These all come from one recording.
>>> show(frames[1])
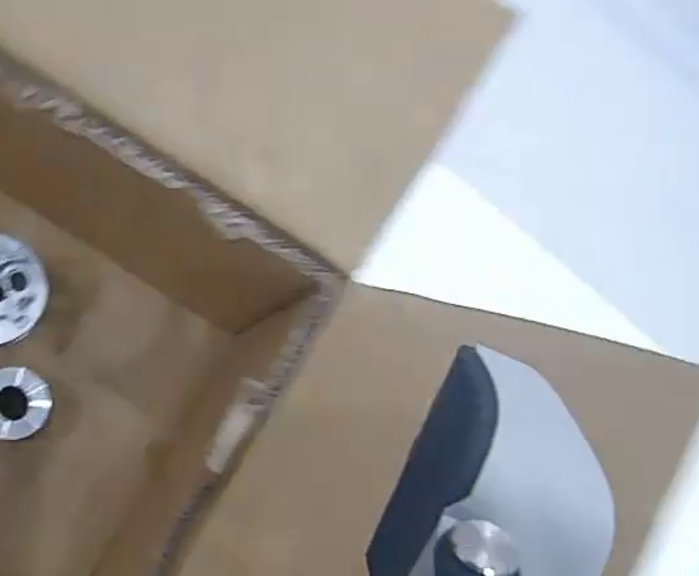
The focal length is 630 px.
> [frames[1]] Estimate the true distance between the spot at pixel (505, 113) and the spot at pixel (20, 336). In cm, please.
The Euclidean distance from the spot at pixel (505, 113) to the spot at pixel (20, 336) measures 113.8cm.
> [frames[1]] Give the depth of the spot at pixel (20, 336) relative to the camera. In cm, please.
The camera sees the spot at pixel (20, 336) at a depth of 33.4cm.
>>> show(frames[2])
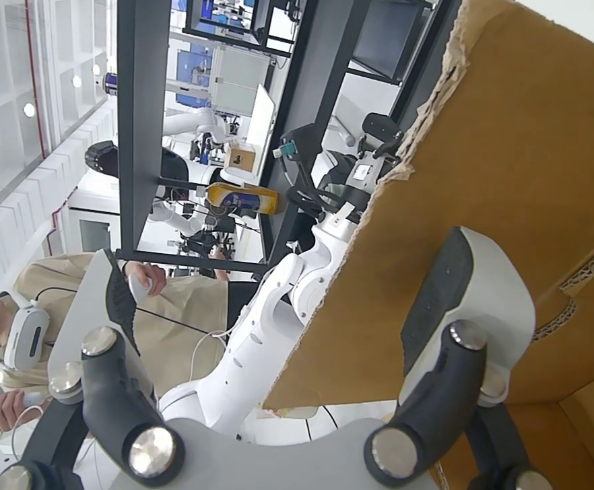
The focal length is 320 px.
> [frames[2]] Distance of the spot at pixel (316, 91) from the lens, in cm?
Seen from the camera, the spot at pixel (316, 91) lies at a depth of 58.3cm.
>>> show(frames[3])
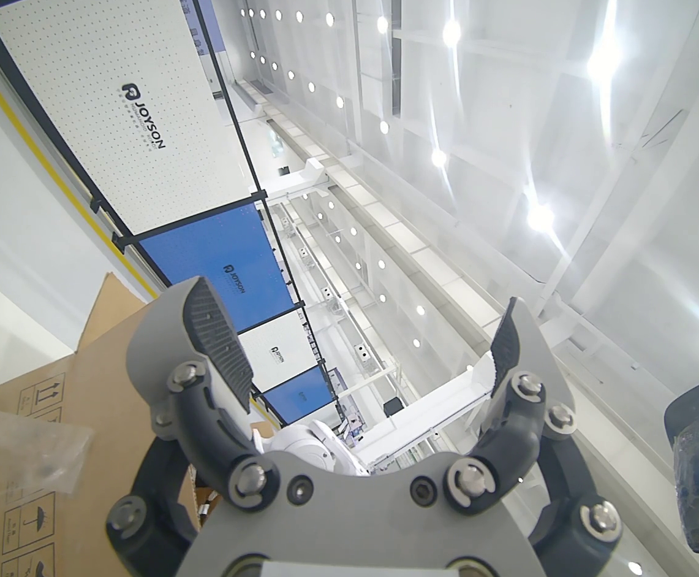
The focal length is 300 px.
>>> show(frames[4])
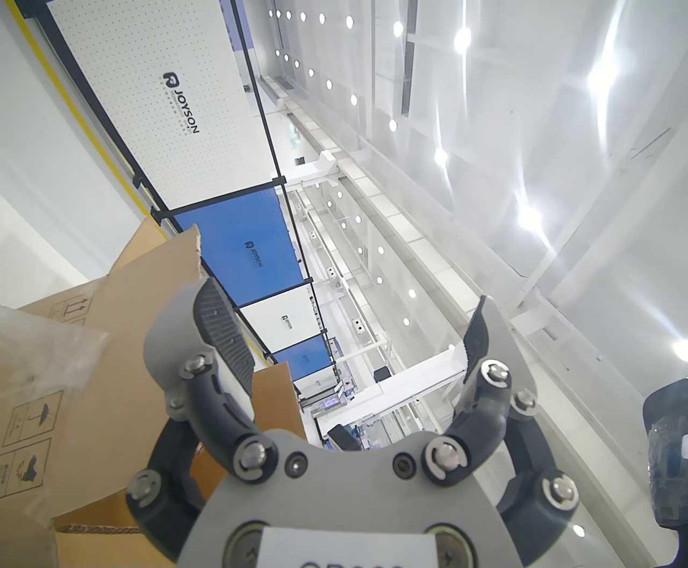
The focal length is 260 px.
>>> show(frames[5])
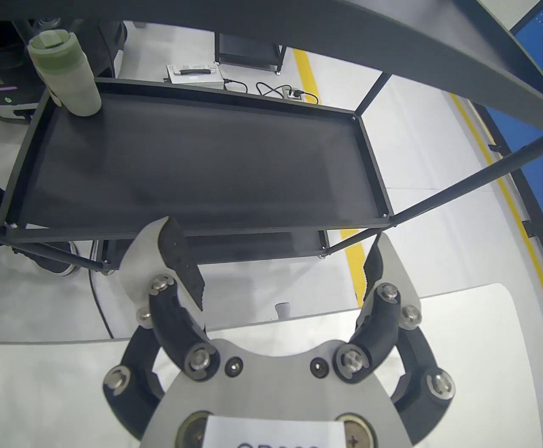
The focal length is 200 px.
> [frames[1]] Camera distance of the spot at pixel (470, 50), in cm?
Along the camera's viewing axis, the spot at pixel (470, 50) is 27.3cm out.
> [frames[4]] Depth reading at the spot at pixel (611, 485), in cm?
The distance between the lens and the spot at pixel (611, 485) is 461.2cm.
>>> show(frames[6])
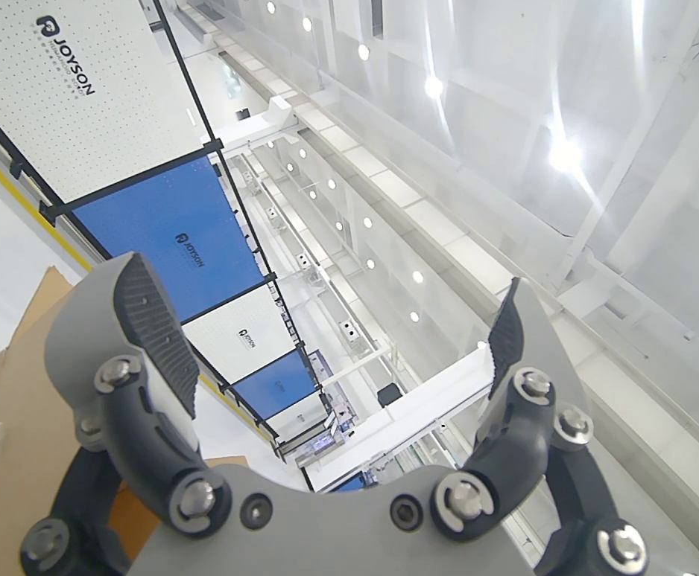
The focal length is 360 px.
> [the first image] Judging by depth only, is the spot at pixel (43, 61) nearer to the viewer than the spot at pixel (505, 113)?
yep
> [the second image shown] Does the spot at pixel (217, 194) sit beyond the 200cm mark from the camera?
nope
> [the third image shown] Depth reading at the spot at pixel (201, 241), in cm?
In camera coordinates, the spot at pixel (201, 241) has a depth of 254.2cm.
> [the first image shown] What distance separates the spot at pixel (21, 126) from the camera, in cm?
The spot at pixel (21, 126) is at a depth of 25.4cm.
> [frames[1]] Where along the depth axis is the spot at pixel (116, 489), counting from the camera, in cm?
The estimated depth of the spot at pixel (116, 489) from the camera is 34.8cm.
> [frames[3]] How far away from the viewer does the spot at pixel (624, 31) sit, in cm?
The spot at pixel (624, 31) has a depth from the camera of 332.4cm.
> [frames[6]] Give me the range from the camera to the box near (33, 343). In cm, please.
The camera depth at the box near (33, 343) is 30.0cm.
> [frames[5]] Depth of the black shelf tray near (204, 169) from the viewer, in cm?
The black shelf tray near (204, 169) lies at roughly 45.4cm from the camera.
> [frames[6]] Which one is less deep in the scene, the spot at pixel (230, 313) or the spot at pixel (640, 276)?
Of the spot at pixel (230, 313) and the spot at pixel (640, 276), the shallower in depth is the spot at pixel (230, 313).
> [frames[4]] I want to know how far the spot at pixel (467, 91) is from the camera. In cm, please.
The depth of the spot at pixel (467, 91) is 576.3cm.
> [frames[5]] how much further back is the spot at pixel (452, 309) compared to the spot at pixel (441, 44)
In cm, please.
The camera's distance to the spot at pixel (452, 309) is greater than its distance to the spot at pixel (441, 44) by 12.0cm.
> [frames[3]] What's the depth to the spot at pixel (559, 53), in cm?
From the lens, the spot at pixel (559, 53) is about 417.7cm away.
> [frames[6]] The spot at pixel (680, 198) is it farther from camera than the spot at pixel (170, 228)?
yep
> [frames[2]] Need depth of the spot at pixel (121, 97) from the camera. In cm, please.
As far as I can tell, the spot at pixel (121, 97) is 49.3cm from the camera.
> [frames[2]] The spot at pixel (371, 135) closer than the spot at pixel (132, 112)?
yep
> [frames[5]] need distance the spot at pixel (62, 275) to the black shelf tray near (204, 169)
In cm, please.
Straight-line distance, the spot at pixel (62, 275) to the black shelf tray near (204, 169): 66.3cm.
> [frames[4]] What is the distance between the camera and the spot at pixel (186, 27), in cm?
The photo places the spot at pixel (186, 27) at a depth of 147.0cm.
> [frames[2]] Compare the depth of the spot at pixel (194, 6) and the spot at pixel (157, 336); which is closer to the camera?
Comparing the spot at pixel (194, 6) and the spot at pixel (157, 336), the smaller distance from the camera belongs to the spot at pixel (157, 336).
